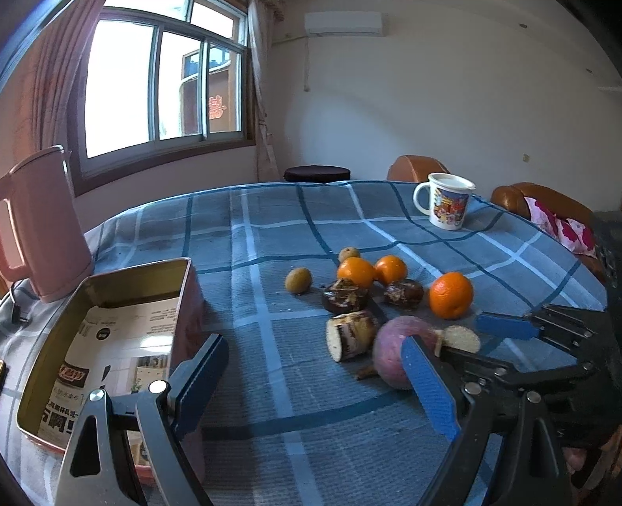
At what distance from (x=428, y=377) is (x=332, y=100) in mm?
2666

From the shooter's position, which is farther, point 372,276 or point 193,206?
point 193,206

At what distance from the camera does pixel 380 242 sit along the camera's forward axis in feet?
1.17

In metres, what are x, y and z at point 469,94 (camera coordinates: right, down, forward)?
(1.633, -1.692, 1.720)

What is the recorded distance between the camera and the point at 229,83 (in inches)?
72.04

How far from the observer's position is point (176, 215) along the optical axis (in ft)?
1.25

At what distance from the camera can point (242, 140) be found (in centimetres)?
203.4

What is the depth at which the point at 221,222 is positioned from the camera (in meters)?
0.39

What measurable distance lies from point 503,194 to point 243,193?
2529 millimetres

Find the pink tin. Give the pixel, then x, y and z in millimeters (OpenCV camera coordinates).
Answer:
[114, 337], at (-196, 79, 171)

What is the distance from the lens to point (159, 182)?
3.905 ft

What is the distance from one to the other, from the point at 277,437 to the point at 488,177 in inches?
115.18

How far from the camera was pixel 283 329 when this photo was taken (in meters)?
0.20

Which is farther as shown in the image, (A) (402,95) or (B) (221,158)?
(A) (402,95)

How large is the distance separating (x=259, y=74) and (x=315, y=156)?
1.09 meters

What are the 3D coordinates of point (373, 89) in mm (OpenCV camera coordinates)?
(623, -1682, 2005)

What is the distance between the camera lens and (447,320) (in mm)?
204

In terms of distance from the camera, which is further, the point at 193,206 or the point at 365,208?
the point at 365,208
